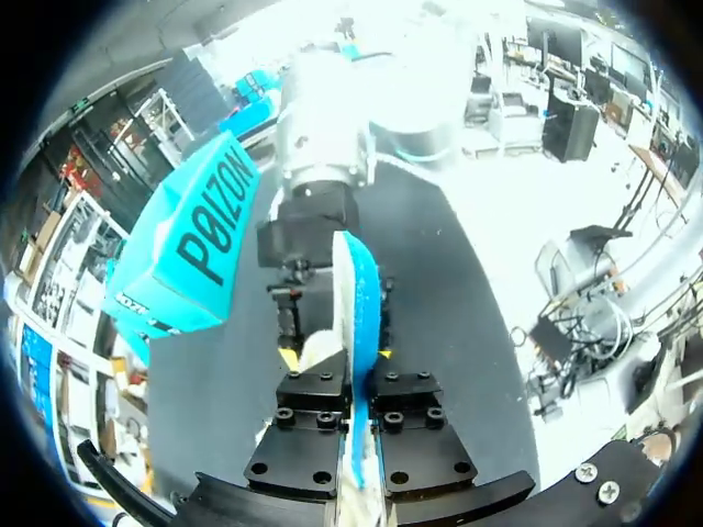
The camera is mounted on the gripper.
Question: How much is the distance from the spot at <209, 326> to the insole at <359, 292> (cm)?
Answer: approximately 34.5 cm

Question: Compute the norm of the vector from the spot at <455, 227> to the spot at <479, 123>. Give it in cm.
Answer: approximately 193.2 cm

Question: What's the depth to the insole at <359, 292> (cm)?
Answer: approximately 10.1 cm

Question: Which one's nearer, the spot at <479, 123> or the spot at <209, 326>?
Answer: the spot at <209, 326>

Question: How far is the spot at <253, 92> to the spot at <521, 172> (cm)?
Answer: approximately 199.6 cm

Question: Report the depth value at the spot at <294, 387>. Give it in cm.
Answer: approximately 7.6 cm

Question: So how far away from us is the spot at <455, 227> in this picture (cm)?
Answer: approximately 29.3 cm

